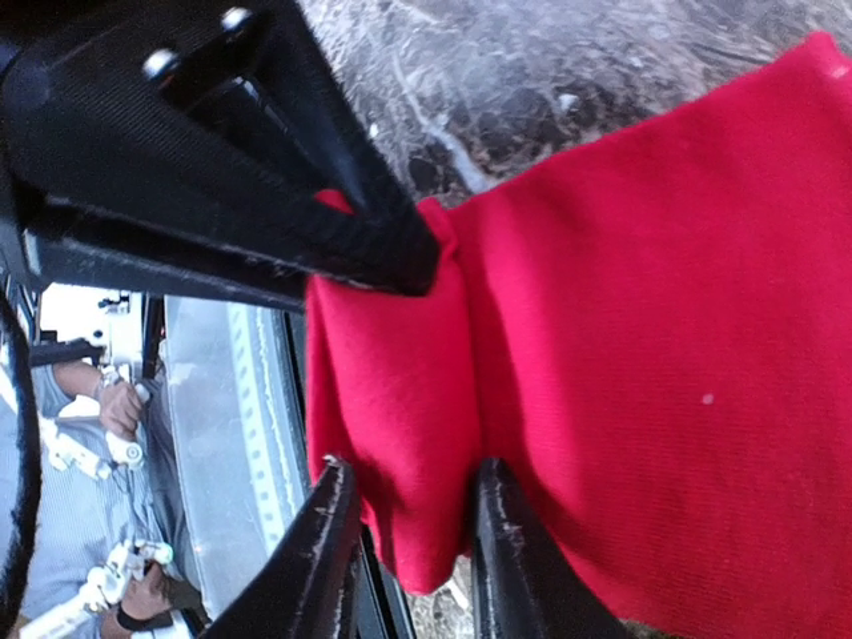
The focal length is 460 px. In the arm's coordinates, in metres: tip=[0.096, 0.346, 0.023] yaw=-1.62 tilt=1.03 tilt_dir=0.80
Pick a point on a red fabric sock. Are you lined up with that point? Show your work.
Red fabric sock: at (631, 329)
Going straight down, the gripper lands at: (419, 483)
Offset right in the picture ≈ 0.033 m
Offset up in the picture ≈ 0.029 m
Picture right, in the arm's axes = (cos(yaw), sin(yaw)) = (cos(-1.62), sin(-1.62)) = (-0.049, -0.999)
Picture up, in the arm's axes = (-sin(yaw), cos(yaw)) = (0.999, -0.049)
Move = offset right × picture right + offset up × picture up = 0.033 × (-0.049, -0.999) + 0.029 × (0.999, -0.049) = (0.027, -0.034) m
Target = tip + move = (0.096, 0.346) + (0.027, -0.034) = (0.123, 0.312) m
Distance to move = √(0.027² + (-0.034)²) = 0.043 m
Lined up (within 0.02 m)? 0.043 ≥ 0.02, so no
